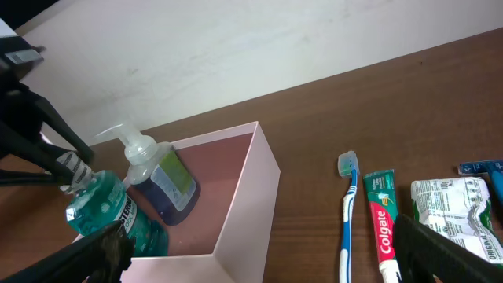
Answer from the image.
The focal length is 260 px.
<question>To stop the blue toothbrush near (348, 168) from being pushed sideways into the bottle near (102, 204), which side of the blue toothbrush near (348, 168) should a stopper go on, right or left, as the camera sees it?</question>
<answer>left</answer>
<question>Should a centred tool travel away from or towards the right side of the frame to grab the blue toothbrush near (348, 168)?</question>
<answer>towards</answer>
